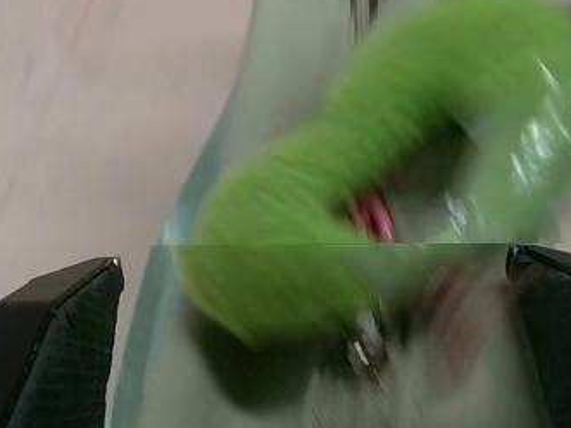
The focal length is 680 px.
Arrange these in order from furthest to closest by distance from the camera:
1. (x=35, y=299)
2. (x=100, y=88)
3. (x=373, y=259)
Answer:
(x=100, y=88) > (x=373, y=259) > (x=35, y=299)

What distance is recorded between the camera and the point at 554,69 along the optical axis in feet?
0.346

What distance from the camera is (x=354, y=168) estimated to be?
0.364ft

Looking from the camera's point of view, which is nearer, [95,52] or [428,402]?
[428,402]

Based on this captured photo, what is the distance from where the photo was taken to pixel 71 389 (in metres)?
0.075

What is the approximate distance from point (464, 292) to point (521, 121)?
2.7 cm

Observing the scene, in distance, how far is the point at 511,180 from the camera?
10.3 cm

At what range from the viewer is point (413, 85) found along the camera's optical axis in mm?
113

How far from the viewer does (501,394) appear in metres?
0.099

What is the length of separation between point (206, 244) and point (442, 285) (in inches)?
1.44

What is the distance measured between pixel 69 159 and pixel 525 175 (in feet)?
1.143

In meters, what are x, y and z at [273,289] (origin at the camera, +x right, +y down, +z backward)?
(-0.002, 0.011, -0.102)

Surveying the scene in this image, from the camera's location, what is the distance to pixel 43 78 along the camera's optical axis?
47.5cm

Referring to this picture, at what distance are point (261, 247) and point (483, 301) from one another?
0.034 meters

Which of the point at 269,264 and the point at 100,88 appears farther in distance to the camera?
the point at 100,88

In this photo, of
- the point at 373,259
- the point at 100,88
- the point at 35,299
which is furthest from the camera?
the point at 100,88

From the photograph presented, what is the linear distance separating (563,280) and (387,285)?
0.024 metres

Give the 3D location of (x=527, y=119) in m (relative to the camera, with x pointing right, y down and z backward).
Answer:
(0.036, -0.014, -0.104)

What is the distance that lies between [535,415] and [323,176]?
1.86 inches

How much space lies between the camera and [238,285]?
103 millimetres

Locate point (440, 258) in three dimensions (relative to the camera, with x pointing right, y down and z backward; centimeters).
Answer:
(2.3, 0.7, -10.2)

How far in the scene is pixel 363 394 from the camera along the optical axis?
0.104 meters
